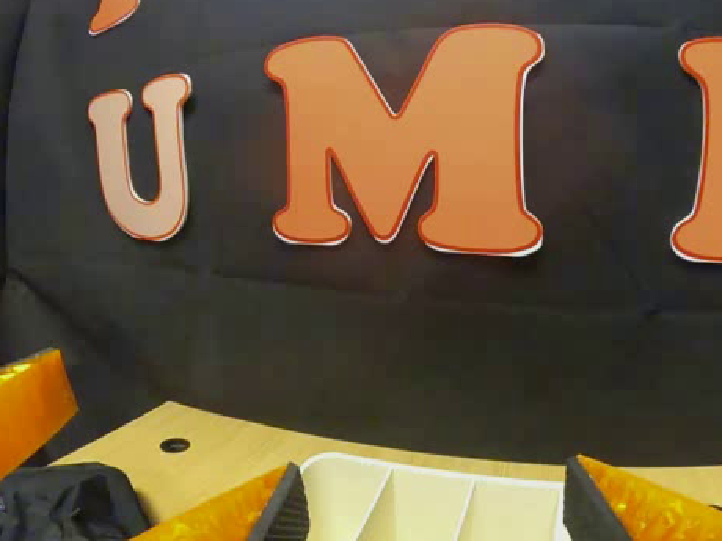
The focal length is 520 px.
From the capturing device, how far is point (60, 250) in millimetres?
912

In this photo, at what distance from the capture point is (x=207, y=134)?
0.684m

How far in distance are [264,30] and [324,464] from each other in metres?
0.610

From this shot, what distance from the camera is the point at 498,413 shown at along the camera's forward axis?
0.629m

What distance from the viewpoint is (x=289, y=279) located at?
0.696 meters

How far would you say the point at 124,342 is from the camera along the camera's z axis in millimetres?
896

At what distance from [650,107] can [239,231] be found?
1.835 ft

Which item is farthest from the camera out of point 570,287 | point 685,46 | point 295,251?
point 295,251

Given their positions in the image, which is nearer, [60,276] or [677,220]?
[677,220]

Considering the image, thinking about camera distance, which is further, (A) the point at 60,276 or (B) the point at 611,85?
(A) the point at 60,276

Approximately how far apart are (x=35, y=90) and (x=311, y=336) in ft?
2.819

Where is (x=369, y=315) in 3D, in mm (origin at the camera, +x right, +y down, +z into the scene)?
(11, 68, 658)

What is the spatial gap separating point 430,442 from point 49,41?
1.145 meters

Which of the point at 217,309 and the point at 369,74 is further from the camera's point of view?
the point at 217,309

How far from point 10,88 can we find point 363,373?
1078 millimetres

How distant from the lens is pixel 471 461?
67.2cm

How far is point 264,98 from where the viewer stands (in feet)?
2.063

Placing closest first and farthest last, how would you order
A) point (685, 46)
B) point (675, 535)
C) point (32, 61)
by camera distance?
point (675, 535)
point (685, 46)
point (32, 61)

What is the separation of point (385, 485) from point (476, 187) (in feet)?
1.193

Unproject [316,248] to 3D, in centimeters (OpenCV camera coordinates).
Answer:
(-5.9, -3.2, 66.0)

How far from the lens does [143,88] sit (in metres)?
0.723

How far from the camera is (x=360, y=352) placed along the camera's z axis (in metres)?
0.686

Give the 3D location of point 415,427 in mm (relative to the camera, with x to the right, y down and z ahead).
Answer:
(75, 257, 694)
